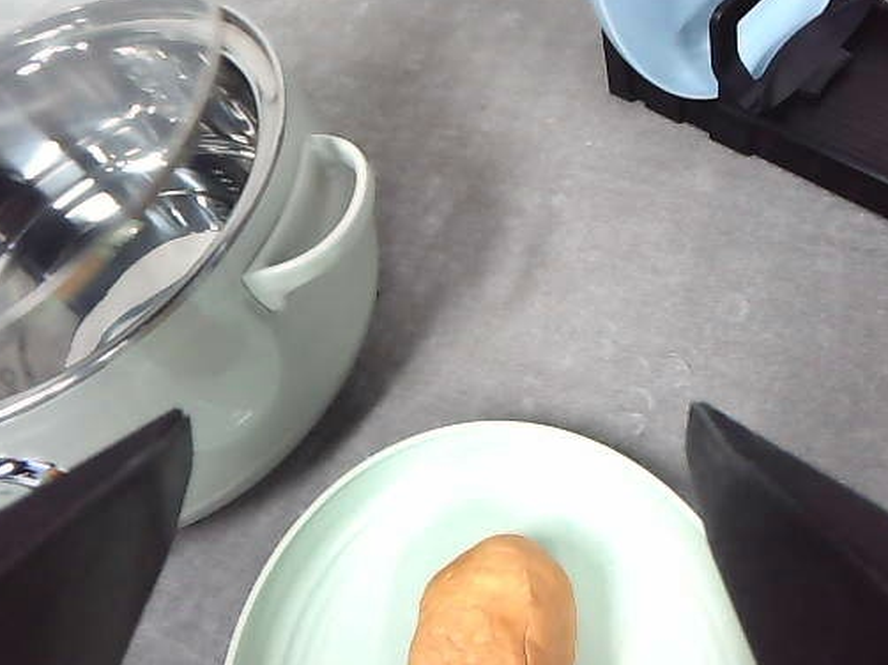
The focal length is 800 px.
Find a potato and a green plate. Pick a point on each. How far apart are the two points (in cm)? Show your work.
Potato: pixel (497, 611), depth ≈ 26.3 cm
Green plate: pixel (336, 593), depth ≈ 33.1 cm
Gap in the image plane ≈ 6.6 cm
Depth gap = 33.1 − 26.3 = 6.8 cm
Total distance = √(gap in the image plane² + depth gap²) = √(6.6² + 6.8²) = 9.5 cm
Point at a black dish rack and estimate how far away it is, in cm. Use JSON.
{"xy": [862, 107], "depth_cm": 41.0}
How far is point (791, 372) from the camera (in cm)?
34.6
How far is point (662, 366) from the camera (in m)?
0.362
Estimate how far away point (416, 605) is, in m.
0.324
